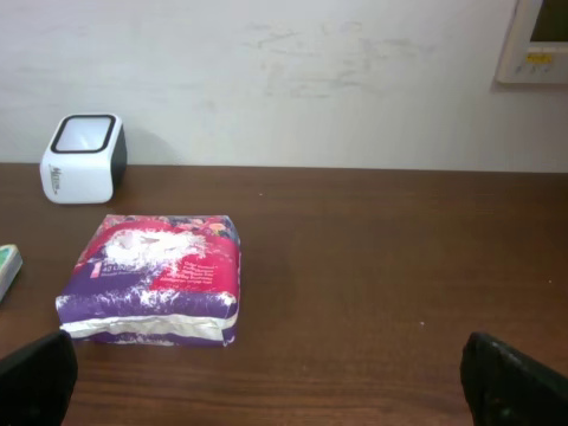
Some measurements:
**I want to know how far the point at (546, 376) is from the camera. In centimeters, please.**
7.2 centimeters

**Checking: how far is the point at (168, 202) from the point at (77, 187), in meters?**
0.118 meters

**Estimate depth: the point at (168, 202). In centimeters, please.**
51.3 centimeters

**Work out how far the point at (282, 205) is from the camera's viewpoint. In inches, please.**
20.5 inches

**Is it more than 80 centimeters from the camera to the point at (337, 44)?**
no

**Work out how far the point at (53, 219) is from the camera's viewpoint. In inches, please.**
18.3 inches

